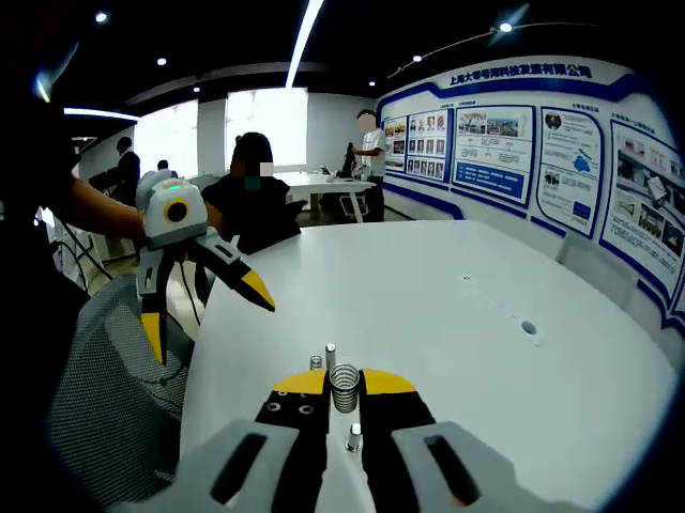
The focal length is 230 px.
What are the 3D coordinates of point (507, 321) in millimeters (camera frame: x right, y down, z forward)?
(326, 115, 361)

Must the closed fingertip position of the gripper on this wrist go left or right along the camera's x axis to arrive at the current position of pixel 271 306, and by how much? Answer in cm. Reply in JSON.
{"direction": "left", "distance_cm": 8.0}

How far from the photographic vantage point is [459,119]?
217.0cm

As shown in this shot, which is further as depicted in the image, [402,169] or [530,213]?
[402,169]

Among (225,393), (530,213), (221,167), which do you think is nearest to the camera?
(225,393)

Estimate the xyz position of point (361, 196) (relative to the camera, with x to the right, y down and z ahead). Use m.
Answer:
(0.165, -0.767, 2.459)

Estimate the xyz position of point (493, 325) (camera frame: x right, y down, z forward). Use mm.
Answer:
(281, 117, 354)

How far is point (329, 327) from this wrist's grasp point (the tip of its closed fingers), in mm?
242

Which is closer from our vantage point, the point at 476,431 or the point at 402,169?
the point at 476,431

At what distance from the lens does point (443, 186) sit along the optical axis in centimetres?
279.4

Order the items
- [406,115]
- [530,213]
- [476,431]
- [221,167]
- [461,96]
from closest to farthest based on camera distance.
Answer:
[476,431], [530,213], [461,96], [406,115], [221,167]

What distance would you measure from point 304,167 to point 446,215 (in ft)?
9.853

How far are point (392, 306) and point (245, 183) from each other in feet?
2.537

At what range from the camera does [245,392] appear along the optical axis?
23.4 centimetres

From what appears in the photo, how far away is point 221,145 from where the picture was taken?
3.592 meters

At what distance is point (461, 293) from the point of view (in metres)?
0.455

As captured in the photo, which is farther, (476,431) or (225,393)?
(225,393)

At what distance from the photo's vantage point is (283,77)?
3.214 meters

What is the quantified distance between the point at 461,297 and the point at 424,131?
3.374 meters

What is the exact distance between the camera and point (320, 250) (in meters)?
0.644

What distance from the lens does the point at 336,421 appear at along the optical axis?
21.2 cm

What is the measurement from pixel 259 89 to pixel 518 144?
4.589 meters

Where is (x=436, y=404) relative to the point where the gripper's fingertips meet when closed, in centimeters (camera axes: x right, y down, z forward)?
(10.8, 11.4, 10.1)

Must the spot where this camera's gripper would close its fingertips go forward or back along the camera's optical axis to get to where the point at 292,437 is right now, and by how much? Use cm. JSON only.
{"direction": "back", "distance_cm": 7.7}

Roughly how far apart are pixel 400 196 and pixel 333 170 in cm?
160.2

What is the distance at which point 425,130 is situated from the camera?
287.7 cm

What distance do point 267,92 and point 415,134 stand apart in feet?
10.100
